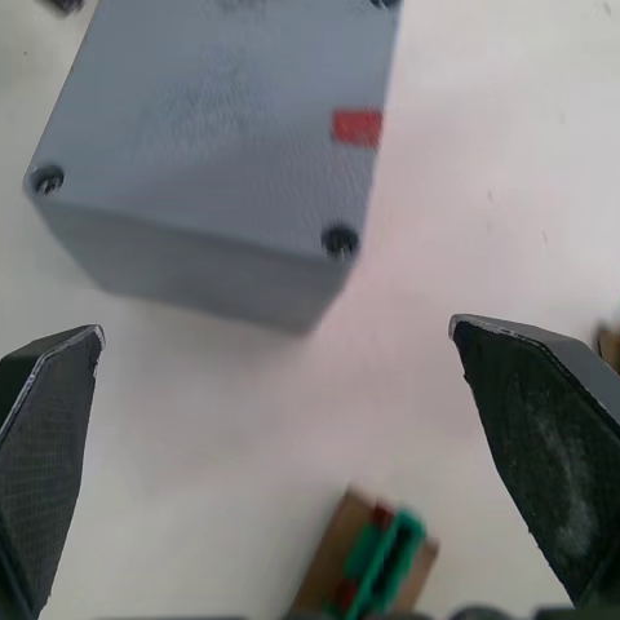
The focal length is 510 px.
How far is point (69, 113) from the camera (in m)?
0.110
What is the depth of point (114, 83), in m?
0.113
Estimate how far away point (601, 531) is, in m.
0.062
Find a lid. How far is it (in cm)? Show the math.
Pixel: (212, 116)
Edges: (66, 81), (378, 135)
Apparent size = sqrt((378 - 66)**2 + (135 - 81)**2) = 317 px
Actual size ~ 7.0 cm
Depth = focal length * actual size / apparent size = 510 * 7.0 / 317 = 11.3 cm
